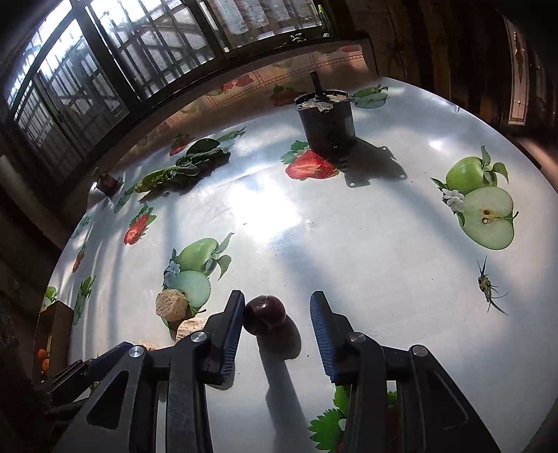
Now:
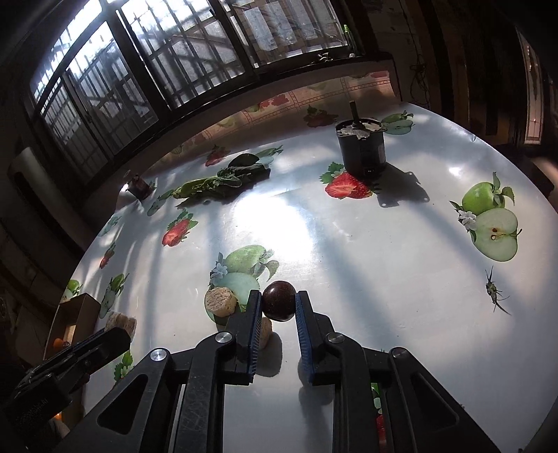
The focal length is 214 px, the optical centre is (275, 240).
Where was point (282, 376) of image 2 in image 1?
[236, 389]
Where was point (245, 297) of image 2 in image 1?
[197, 299]
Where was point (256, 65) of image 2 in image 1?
[227, 49]
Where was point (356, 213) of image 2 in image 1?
[319, 195]
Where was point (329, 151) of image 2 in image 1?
[293, 129]
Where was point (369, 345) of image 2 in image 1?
hidden
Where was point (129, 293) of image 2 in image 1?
[95, 297]
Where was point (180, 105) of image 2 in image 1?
[150, 95]
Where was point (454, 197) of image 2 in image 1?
[436, 174]
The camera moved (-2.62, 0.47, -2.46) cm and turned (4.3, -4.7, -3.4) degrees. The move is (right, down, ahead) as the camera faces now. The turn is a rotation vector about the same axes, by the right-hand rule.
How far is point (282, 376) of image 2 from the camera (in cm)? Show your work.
Same point in image 1: (236, 389)
Lens distortion: too large to triangulate
Estimated depth ≈ 12.7 cm
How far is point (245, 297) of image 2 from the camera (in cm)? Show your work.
Same point in image 1: (197, 299)
Lens distortion: too large to triangulate
Estimated depth ≈ 18.5 cm
